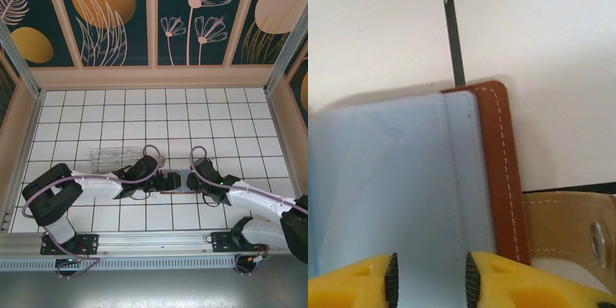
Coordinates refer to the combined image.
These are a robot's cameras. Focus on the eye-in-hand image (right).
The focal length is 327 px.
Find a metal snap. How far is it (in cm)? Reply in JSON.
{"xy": [599, 244], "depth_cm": 10.3}
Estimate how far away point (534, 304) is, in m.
0.071
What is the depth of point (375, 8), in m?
0.134
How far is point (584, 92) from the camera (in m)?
0.109
